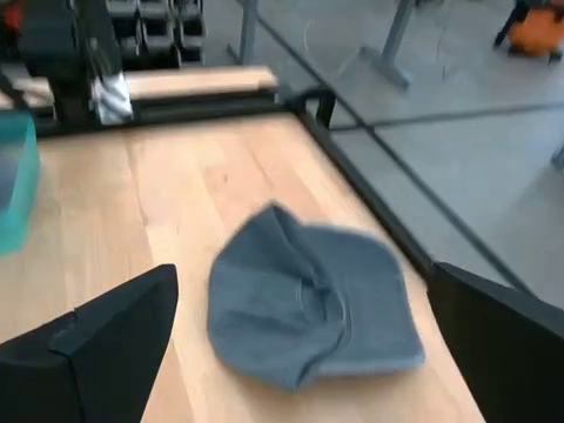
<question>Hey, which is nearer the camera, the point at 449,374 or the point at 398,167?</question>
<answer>The point at 449,374.</answer>
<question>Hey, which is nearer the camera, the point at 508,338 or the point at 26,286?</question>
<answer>The point at 508,338.</answer>
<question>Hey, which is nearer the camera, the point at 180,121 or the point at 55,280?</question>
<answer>The point at 55,280.</answer>
